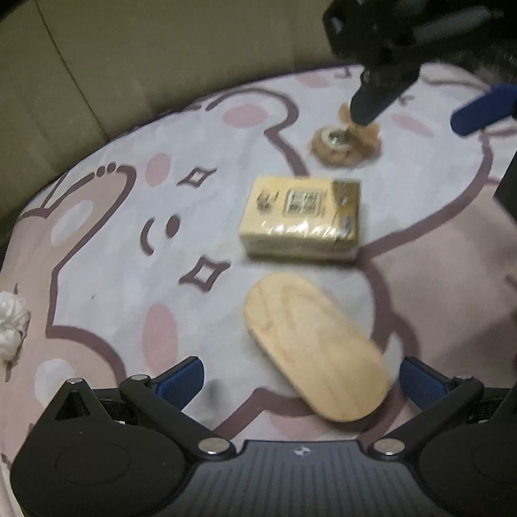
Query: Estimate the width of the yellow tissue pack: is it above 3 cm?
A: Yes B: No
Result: A
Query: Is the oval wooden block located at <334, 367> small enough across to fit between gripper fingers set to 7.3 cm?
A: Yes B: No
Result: A
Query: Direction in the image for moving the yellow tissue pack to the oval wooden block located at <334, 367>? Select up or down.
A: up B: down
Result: B
